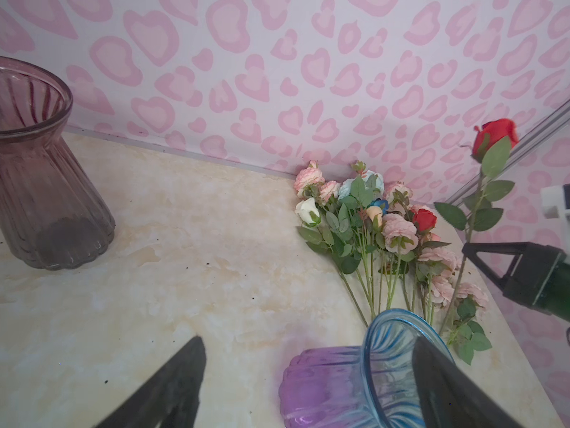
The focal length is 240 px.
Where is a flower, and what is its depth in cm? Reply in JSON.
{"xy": [399, 230], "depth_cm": 52.6}
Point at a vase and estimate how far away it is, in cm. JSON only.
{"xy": [53, 216], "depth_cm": 26.4}
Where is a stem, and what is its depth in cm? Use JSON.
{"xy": [338, 271], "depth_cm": 50.1}
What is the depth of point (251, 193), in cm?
52.5
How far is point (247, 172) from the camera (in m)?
0.55
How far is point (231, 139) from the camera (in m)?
0.54
